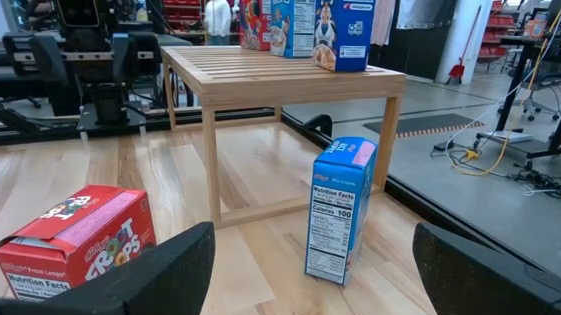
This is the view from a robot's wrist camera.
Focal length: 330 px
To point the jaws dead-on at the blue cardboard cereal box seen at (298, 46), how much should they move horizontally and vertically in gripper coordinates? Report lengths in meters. 0.010 right, 0.078 up
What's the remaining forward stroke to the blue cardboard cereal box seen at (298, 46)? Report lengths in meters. 0.442
